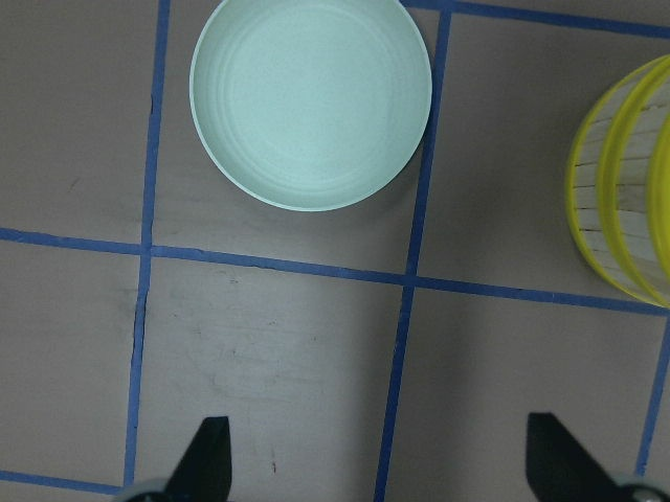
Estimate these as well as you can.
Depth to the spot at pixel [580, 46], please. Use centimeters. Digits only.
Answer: 41.6
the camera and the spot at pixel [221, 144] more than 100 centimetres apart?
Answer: no
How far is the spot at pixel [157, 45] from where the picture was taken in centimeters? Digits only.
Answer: 42.4
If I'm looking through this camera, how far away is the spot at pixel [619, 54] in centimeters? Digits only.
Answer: 41.6
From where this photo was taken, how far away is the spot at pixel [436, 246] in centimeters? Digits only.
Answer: 43.7
